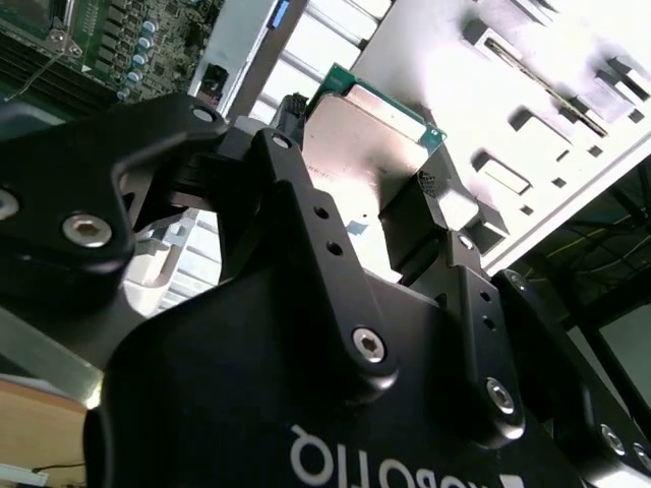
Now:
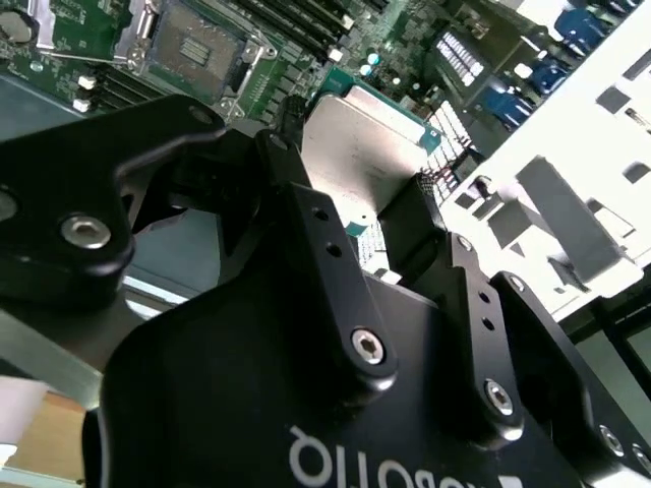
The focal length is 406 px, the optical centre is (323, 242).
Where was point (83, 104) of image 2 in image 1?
out of view
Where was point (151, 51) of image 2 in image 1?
out of view
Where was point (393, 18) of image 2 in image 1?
out of view
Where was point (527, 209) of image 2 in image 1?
hidden
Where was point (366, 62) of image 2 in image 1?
out of view
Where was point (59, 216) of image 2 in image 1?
on the gripper
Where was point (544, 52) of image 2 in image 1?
out of view
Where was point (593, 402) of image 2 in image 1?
on the gripper
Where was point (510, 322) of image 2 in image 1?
on the gripper
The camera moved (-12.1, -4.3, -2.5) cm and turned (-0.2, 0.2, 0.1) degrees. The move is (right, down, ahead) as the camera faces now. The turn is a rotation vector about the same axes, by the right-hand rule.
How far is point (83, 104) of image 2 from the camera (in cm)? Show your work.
Same point in image 1: out of view, so can't triangulate
Estimated depth ≈ 30.4 cm
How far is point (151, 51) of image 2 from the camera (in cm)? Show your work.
Same point in image 1: out of view, so can't triangulate
Estimated depth ≈ 29.4 cm
